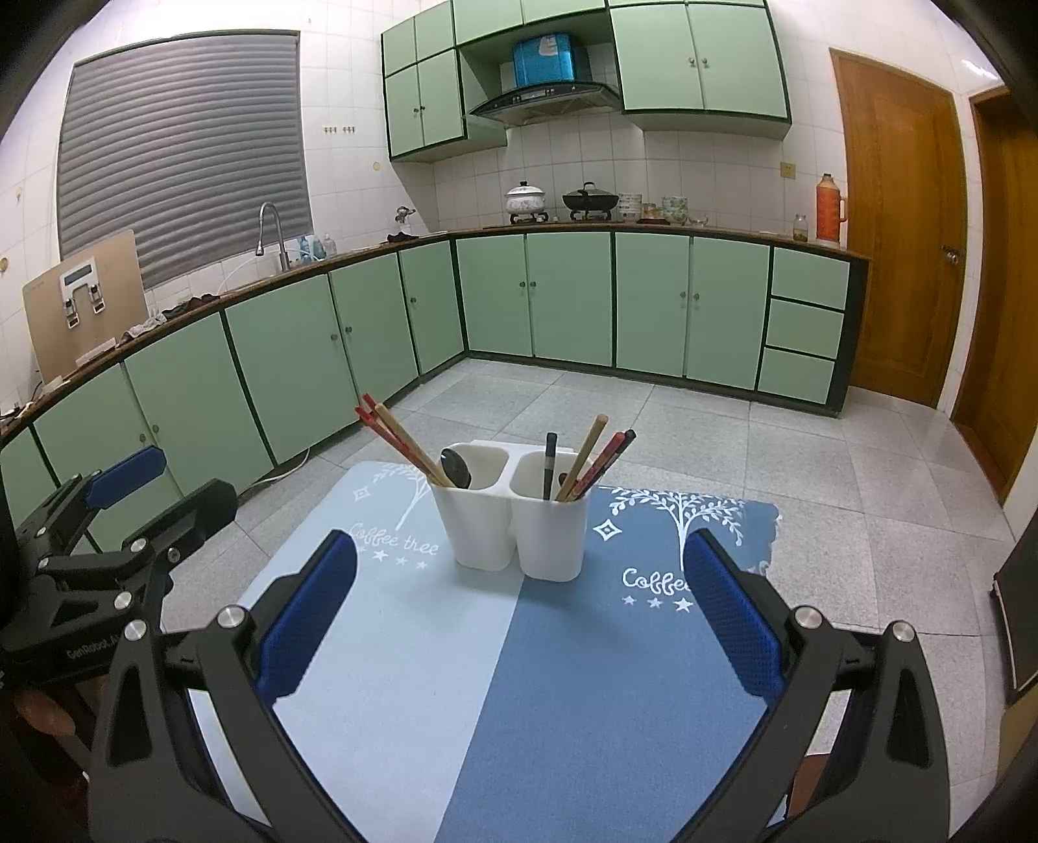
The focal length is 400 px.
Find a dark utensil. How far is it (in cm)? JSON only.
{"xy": [452, 460], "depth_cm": 39.6}
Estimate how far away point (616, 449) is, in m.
0.256
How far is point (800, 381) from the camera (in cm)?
148.9
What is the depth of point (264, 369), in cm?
129.2
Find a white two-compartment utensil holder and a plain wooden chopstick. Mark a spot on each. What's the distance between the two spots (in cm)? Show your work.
White two-compartment utensil holder: pixel (492, 519), depth ~ 36.4 cm
Plain wooden chopstick: pixel (600, 423), depth ~ 25.5 cm
Offset across the image ~ 11.9 cm
Depth offset = 36.4 - 25.5 = 10.9 cm
Distance = sqrt(offset across the image**2 + depth offset**2) = sqrt(11.9**2 + 10.9**2) = 16.1 cm
